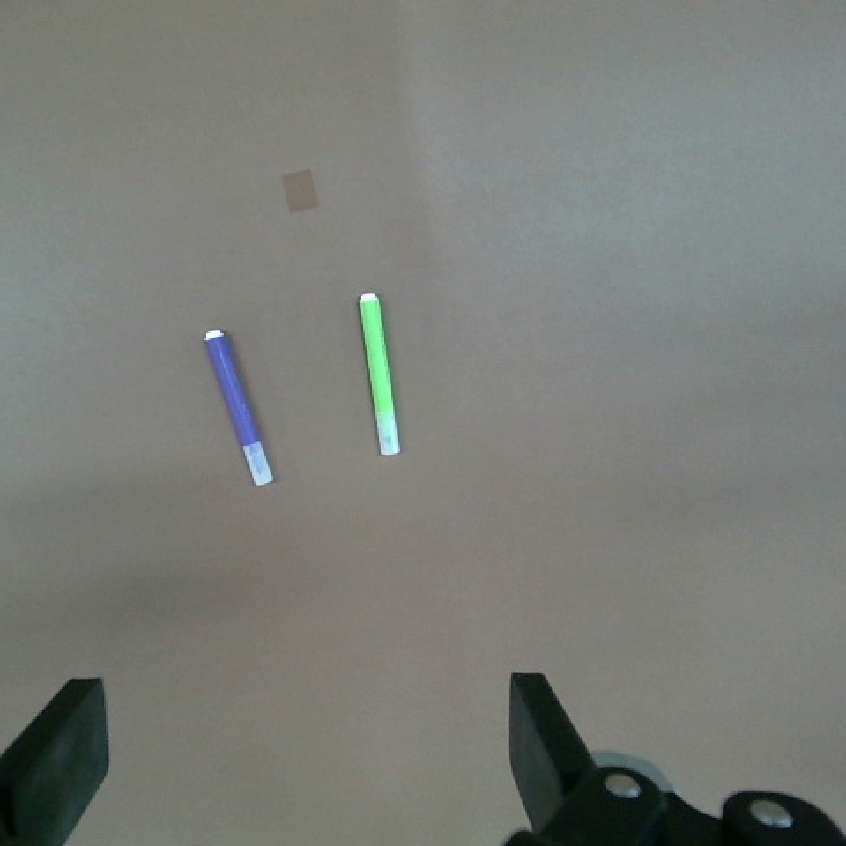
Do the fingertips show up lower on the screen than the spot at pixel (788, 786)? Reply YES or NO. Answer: NO.
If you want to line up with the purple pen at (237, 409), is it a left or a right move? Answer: Confirmed: left.
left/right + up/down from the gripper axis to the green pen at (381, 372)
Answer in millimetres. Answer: It's 32mm right and 74mm up.
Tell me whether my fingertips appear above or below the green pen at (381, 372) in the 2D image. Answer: The fingertips appear below the green pen at (381, 372) in the 2D image.
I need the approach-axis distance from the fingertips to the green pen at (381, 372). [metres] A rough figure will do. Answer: It's 0.40m.
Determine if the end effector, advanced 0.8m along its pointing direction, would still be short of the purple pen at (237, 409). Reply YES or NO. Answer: NO
